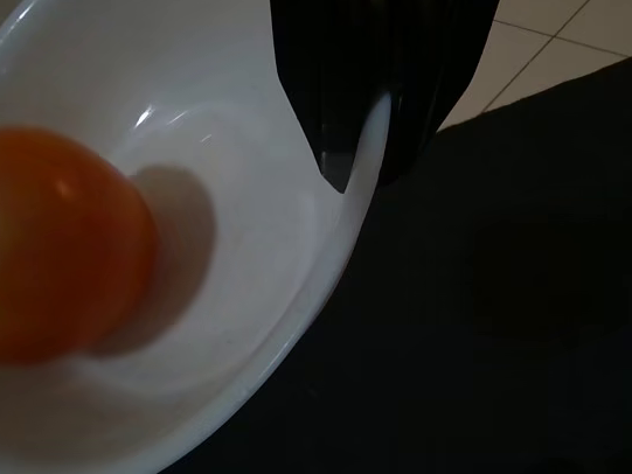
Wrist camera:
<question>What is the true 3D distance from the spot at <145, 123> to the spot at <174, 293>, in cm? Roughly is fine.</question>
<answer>7 centimetres.</answer>
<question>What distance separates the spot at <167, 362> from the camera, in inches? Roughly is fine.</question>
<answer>5 inches.</answer>
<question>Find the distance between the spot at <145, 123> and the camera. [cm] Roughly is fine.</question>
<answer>17 centimetres.</answer>
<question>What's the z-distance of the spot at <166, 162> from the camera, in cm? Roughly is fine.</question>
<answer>16 centimetres.</answer>
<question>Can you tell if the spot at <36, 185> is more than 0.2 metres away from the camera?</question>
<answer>No.</answer>
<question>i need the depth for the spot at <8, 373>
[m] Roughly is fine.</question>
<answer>0.12 metres.</answer>
